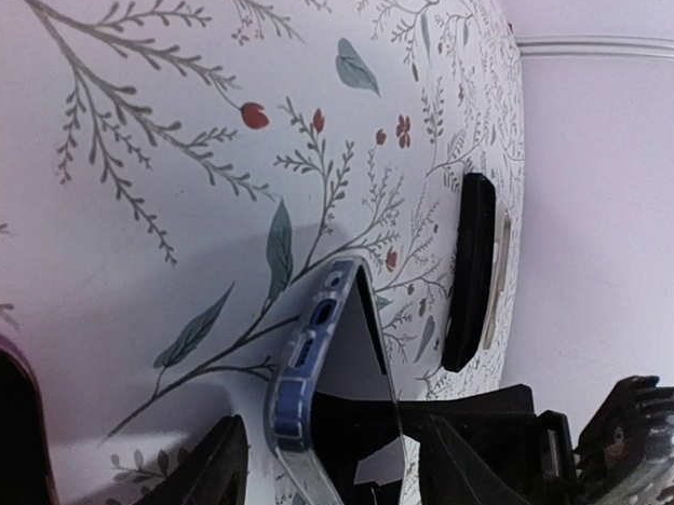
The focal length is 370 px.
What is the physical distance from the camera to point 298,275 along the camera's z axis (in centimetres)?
11.5

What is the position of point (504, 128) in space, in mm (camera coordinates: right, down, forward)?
(199, -146, 389)

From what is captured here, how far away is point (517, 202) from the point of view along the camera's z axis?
508 millimetres

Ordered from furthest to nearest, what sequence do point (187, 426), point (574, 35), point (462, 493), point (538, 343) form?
1. point (538, 343)
2. point (574, 35)
3. point (187, 426)
4. point (462, 493)

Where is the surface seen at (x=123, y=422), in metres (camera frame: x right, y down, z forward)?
(-0.048, 0.039, 0.068)

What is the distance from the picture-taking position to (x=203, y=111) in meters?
0.079

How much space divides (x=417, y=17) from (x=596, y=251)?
0.570 metres

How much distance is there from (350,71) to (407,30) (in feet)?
0.214

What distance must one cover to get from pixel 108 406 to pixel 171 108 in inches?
2.65

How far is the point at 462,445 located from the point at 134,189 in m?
0.092

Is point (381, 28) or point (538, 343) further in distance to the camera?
point (538, 343)

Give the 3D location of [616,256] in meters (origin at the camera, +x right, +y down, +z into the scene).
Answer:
(0.490, 0.008, 0.520)

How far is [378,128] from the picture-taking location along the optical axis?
0.477 ft

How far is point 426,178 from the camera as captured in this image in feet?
0.629

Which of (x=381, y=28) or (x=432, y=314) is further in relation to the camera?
(x=432, y=314)

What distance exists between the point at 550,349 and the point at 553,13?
0.589m

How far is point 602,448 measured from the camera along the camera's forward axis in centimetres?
10.6

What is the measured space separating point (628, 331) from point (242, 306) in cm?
71.1

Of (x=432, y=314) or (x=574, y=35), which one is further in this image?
(x=574, y=35)

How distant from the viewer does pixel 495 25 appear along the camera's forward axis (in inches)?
13.57

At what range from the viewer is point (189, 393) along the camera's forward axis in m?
0.084

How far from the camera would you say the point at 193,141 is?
0.078 m

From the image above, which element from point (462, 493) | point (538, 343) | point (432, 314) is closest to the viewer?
point (462, 493)
